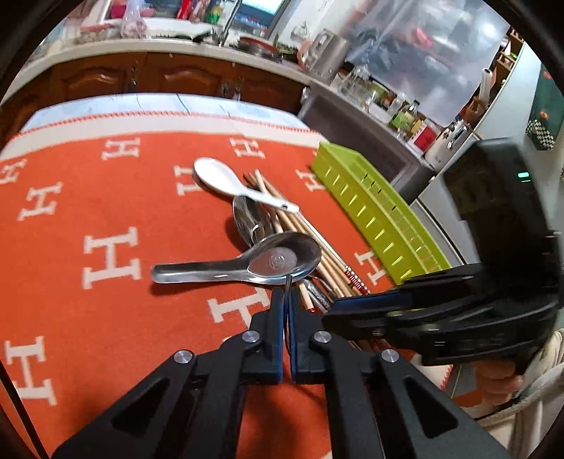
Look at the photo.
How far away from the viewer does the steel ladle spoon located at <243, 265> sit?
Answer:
6.2 inches
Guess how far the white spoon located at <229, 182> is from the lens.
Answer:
8.5 inches
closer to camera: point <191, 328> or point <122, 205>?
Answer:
point <191, 328>
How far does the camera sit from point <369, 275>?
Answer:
9.2 inches
